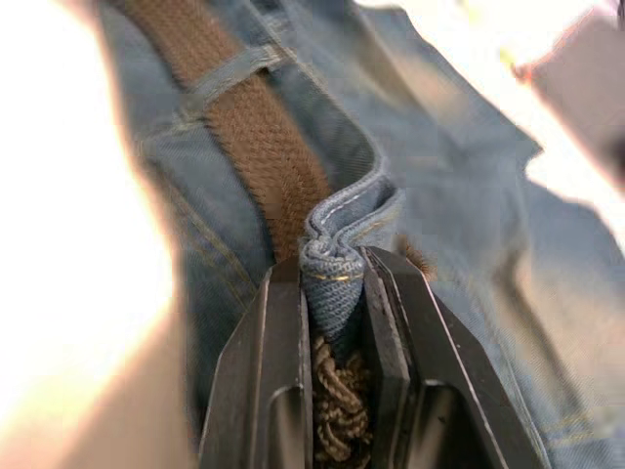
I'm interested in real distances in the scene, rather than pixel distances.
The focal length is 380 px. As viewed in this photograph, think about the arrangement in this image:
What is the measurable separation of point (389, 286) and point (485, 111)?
0.366 meters

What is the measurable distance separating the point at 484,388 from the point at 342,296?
27 mm

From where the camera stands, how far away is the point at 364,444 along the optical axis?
6.4 centimetres

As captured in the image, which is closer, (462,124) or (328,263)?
(328,263)

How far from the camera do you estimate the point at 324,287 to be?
2.75 inches

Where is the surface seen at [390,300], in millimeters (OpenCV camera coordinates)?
(14, 13, 71)

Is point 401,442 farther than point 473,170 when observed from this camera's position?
No

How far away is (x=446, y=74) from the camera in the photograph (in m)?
0.384

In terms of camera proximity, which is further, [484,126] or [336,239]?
[484,126]

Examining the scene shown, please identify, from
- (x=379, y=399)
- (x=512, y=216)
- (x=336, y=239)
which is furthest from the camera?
(x=512, y=216)

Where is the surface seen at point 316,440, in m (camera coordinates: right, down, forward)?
(0.001, 0.036, 0.064)

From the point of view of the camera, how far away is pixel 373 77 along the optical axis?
1.098 feet

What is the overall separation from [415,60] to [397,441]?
38.0 cm

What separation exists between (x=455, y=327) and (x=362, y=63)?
32.0cm

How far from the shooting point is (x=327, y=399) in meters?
0.065

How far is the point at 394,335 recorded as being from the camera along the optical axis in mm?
64

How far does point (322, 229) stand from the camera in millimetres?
88

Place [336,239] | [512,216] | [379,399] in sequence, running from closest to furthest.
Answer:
1. [379,399]
2. [336,239]
3. [512,216]

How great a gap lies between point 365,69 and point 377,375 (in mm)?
324

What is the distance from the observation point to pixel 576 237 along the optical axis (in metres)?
0.304

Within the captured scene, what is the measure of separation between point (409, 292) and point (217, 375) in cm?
3.7

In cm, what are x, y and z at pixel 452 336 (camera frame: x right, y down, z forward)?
(2.4, 1.8, 6.4)

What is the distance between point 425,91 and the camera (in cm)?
35.3
